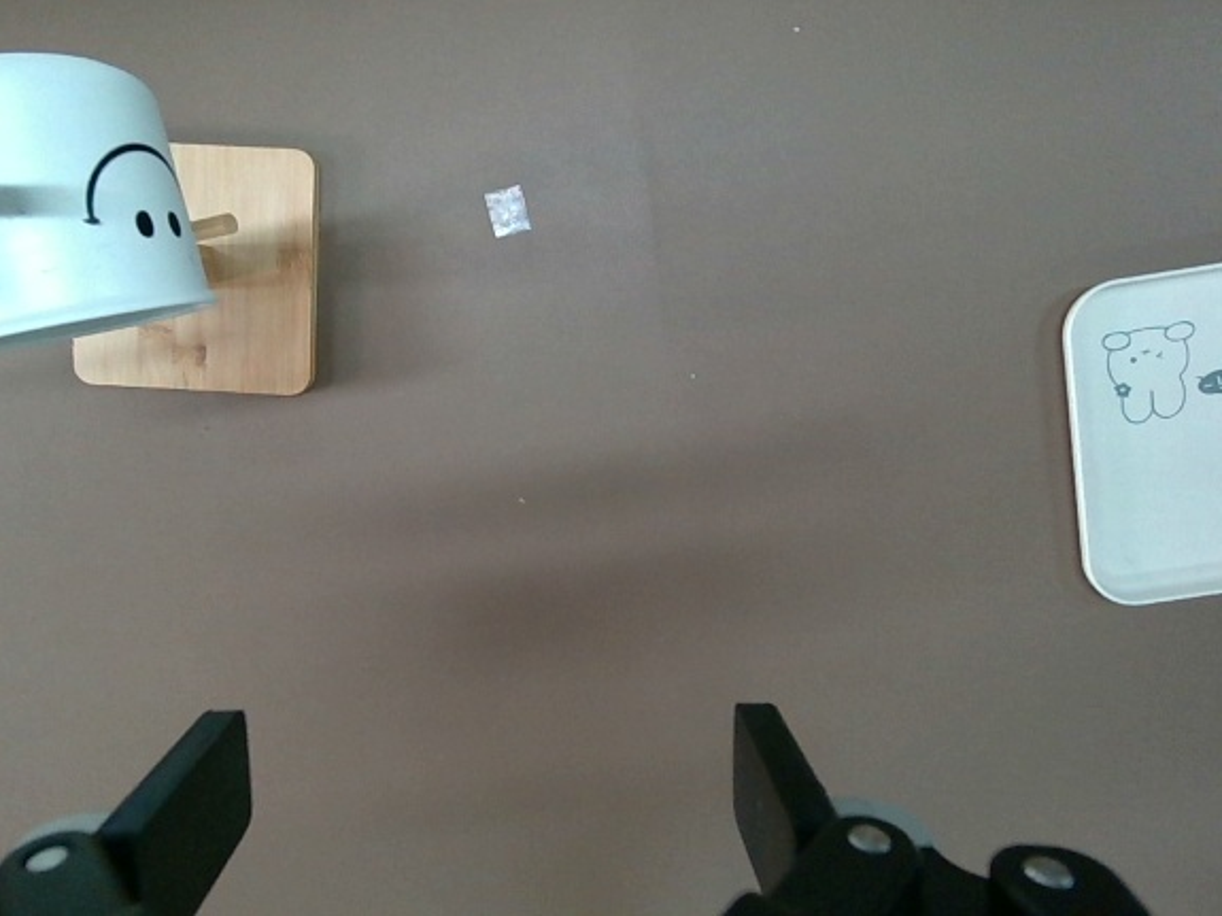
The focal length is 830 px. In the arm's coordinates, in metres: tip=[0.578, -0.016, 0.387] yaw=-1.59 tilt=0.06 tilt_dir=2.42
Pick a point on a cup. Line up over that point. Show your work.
Cup: at (58, 236)
Where the gripper would land: (556, 428)
Error right in the picture ~ -0.151 m
Error up in the picture ~ 0.108 m
Picture right, in the arm's axes = (cos(yaw), sin(yaw)) = (cos(-1.59), sin(-1.59)) = (-0.019, -1.000)
Picture up, in the arm's axes = (-sin(yaw), cos(yaw)) = (1.000, -0.019)
Move = error right * picture right + error up * picture up = -0.151 * (-0.019, -1.000) + 0.108 * (1.000, -0.019) = (0.111, 0.149) m
New position = tip + move = (0.578, -0.016) + (0.111, 0.149) = (0.689, 0.133) m
Length of the move = sqrt(0.111**2 + 0.149**2) = 0.186 m
Lined up already (within 0.02 m)? 0.186 >= 0.02, so no
